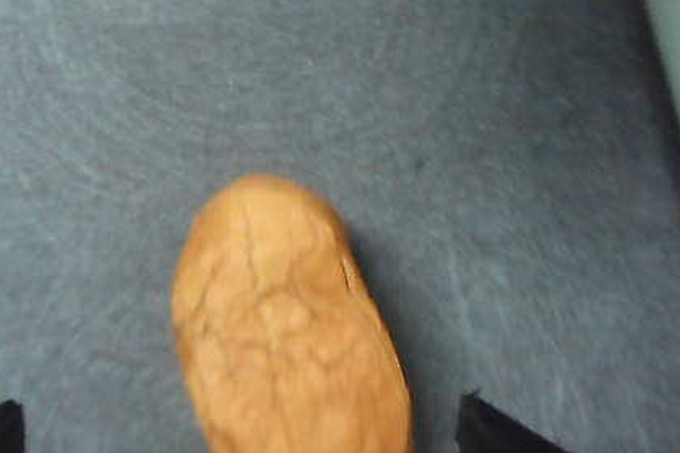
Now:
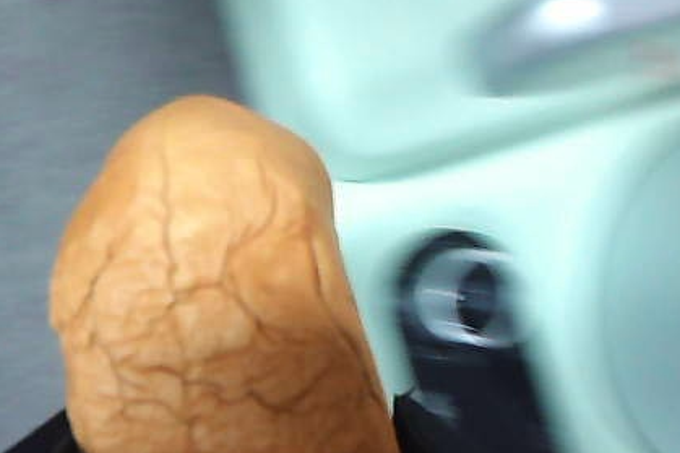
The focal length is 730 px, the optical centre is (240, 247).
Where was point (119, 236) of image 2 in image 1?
moved
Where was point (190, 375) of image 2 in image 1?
moved
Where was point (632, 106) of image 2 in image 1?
out of view
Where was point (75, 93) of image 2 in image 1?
[416, 78]
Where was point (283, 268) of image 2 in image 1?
moved
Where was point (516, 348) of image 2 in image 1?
out of view
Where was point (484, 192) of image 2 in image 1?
out of view
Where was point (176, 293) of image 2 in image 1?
moved
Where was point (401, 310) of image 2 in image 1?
out of view
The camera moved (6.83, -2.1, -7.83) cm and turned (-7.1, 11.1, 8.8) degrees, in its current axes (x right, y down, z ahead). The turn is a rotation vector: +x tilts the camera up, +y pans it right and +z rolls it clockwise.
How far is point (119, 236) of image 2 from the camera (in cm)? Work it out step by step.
Same point in image 1: it moved, so can't triangulate
Depth ≈ 9.5 cm
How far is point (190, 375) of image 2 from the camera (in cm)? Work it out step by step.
Same point in image 1: it moved, so can't triangulate
Depth ≈ 9.1 cm
